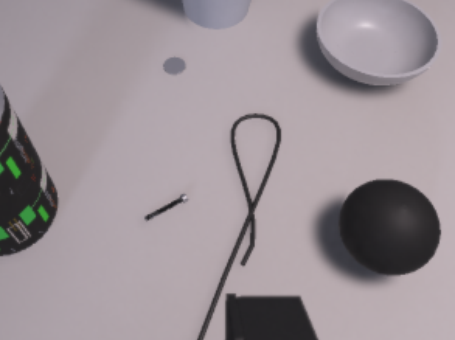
- If the end effector should aim straight at the coin, what in-plane move is needed? A rough figure will do.
- Translate 20 mm right and 19 mm up.
- Quick one: depth of the bowl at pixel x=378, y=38? A rough figure will do.
- That's 412 mm.
- Shift needed to aim at the bowl, excluding any forward motion? A rough figure will do.
- The move is 195 mm right and 41 mm up.
- What forward advance puts the fingertips level with the coin? A rough figure will do.
- 307 mm more.
- Within 20 mm, is the end effector aimed at pixel x=170, y=34? (yes/no)
- no
- In the left-right direction, how far is the bolt from the fingers? A rough figure will do.
- Best guess: 15 mm right.
